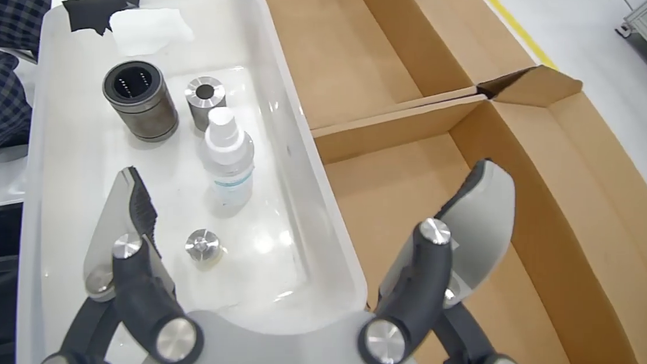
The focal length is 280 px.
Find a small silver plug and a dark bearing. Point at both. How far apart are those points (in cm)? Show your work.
Small silver plug: pixel (203, 245), depth ≈ 21.7 cm
Dark bearing: pixel (141, 100), depth ≈ 24.2 cm
Offset in the image plane ≈ 13.2 cm
Depth offset = 24.2 - 21.7 = 2.5 cm
Straight-line distance = √(offset in the image plane² + depth offset²) = √(13.2² + 2.5²) = 13.4 cm
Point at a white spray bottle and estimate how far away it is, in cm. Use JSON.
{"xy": [227, 161], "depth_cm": 19.2}
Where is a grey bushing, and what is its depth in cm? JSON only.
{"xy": [206, 100], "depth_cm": 27.0}
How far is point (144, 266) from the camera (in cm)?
7.9
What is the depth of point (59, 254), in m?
0.242
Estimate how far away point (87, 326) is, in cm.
7.5
